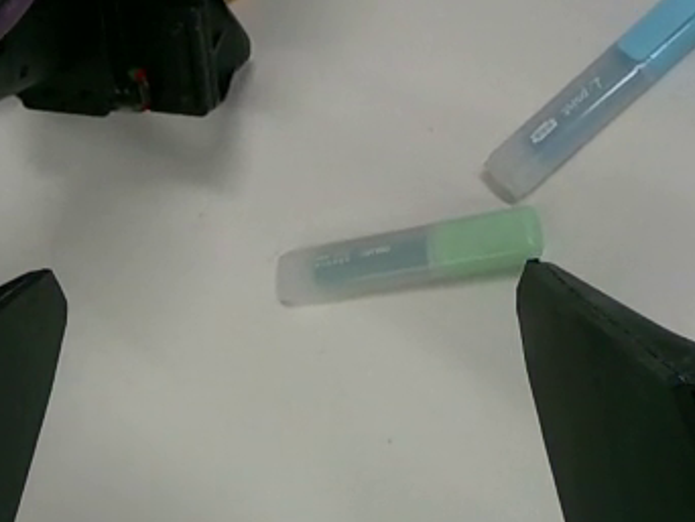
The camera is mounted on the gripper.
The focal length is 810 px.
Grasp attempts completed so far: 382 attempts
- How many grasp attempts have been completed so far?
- A total of 382 grasp attempts have been completed so far.
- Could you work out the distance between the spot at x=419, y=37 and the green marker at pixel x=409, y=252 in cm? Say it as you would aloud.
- Twelve centimetres.
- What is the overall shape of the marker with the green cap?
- Long and narrow, with rounded corners
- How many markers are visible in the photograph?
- There are two markers visible.
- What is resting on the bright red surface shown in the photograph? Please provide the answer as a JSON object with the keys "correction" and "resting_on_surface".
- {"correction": "The surface is white or pale grey, not bright red.", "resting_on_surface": "markers"}
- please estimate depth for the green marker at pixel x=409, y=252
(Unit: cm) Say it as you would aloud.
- Thirty-four centimetres.
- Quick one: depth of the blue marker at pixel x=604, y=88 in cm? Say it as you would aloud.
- Thirty-three centimetres.
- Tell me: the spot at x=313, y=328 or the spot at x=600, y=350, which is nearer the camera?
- The spot at x=600, y=350.
